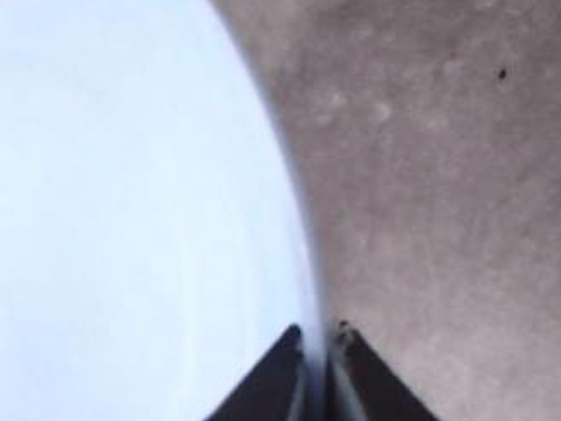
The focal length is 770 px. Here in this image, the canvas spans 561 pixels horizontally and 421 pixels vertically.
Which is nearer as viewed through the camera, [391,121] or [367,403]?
[367,403]

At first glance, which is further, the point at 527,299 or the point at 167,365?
the point at 527,299

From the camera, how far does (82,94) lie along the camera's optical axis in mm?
190

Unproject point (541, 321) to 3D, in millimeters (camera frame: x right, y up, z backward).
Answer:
(106, -45, -309)

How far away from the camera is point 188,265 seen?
179mm

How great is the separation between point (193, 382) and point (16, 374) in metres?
0.056

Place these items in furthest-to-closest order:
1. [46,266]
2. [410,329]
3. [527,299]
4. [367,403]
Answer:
[410,329] > [527,299] > [46,266] > [367,403]

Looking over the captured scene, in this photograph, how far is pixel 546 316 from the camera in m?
0.309

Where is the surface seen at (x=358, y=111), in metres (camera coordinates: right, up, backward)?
(0.036, 0.045, -0.349)

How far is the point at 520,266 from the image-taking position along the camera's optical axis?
0.314 metres

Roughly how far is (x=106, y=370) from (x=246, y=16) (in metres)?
0.230

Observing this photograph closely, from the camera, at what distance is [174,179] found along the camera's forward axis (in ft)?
0.587

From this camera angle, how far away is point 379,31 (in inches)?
13.65

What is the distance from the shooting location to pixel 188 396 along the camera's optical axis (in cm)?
17.8

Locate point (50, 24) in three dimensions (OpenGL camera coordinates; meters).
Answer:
(-0.056, 0.045, -0.190)

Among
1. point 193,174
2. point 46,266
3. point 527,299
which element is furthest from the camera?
point 527,299

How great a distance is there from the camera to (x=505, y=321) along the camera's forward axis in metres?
0.315

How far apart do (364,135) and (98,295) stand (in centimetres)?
18.4

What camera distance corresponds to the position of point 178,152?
17.8 cm

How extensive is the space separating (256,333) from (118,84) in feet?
0.222

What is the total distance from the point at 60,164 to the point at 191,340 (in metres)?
0.056

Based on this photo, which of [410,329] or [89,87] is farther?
[410,329]

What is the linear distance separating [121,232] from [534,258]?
0.189 m
